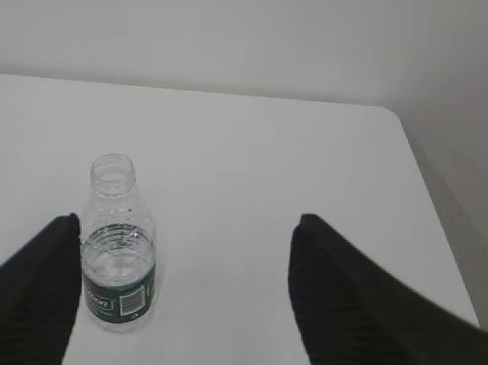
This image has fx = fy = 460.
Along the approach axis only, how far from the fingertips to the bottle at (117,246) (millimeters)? About 173 mm.
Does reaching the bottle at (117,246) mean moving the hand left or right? Left.
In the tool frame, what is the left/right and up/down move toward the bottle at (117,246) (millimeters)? Left: 44 mm, down: 139 mm.
